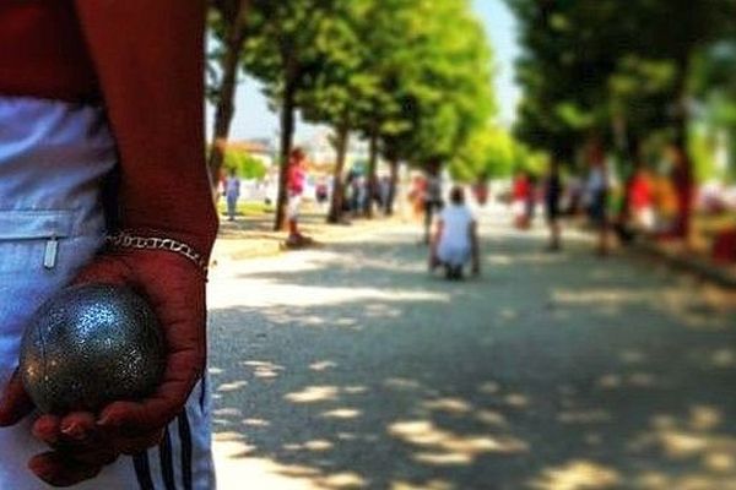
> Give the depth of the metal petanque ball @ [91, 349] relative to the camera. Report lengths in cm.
around 93.5 cm
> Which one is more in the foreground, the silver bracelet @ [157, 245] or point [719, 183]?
point [719, 183]
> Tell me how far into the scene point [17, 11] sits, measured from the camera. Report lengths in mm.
around 941 mm
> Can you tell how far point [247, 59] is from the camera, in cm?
around 139.5 cm
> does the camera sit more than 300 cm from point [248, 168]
no
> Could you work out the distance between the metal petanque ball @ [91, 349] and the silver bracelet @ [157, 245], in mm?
around 70 mm
